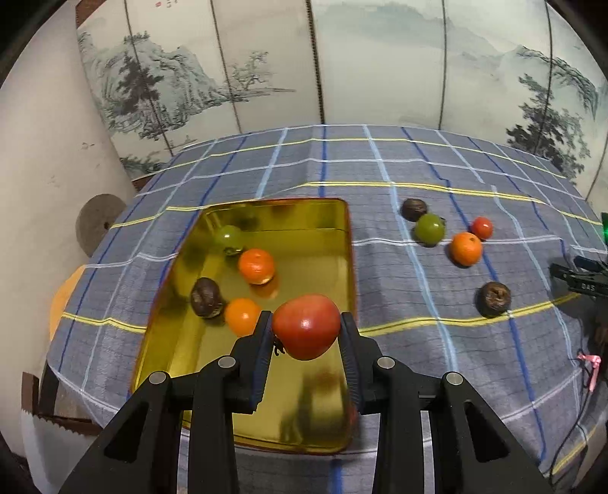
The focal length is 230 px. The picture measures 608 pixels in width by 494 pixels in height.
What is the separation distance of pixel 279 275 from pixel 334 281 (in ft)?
0.197

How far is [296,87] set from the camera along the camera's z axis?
29.91 inches

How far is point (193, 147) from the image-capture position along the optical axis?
0.587 meters

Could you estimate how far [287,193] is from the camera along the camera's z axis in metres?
0.329

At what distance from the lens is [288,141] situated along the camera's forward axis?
49.6 centimetres

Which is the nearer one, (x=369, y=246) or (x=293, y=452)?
(x=293, y=452)

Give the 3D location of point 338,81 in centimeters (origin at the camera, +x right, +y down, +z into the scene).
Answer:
(12.5, -65.8, 68.7)

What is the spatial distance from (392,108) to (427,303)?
85.6cm

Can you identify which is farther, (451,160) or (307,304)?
(451,160)

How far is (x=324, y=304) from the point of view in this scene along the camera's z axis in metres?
0.106

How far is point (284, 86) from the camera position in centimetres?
77.7

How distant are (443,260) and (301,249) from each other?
16.9cm

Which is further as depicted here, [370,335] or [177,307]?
[177,307]

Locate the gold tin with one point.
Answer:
(344,243)

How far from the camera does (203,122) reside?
103.2cm

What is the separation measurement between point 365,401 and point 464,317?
0.191m

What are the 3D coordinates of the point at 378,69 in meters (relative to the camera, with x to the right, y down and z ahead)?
(0.270, -0.690, 0.623)

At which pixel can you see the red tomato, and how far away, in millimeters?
(306, 331), 98 millimeters

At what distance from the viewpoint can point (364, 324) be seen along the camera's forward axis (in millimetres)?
203
